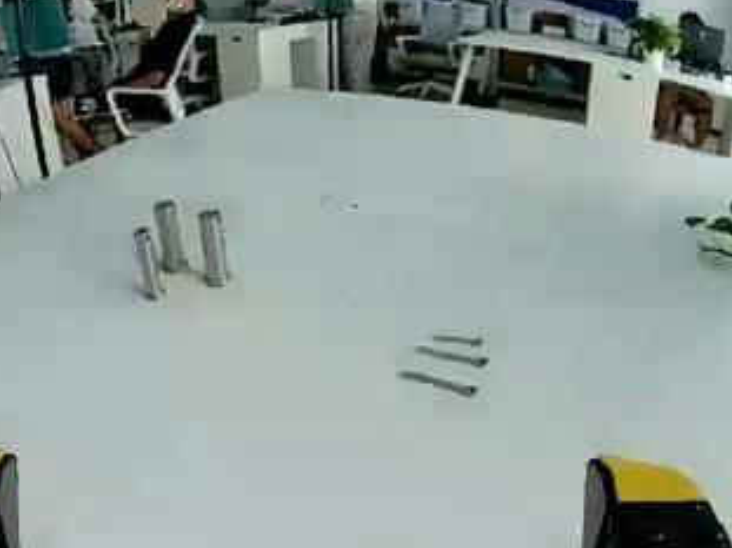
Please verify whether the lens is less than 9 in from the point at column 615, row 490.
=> Yes
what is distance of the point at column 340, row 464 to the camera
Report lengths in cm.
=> It's about 27.4 cm away.
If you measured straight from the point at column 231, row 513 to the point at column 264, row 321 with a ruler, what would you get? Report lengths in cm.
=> 17.5 cm or so.
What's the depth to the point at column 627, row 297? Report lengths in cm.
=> 41.1 cm from the camera.
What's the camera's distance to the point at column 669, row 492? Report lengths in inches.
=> It's 4.7 in away.
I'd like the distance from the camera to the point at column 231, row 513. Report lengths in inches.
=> The camera is 9.5 in from the point at column 231, row 513.
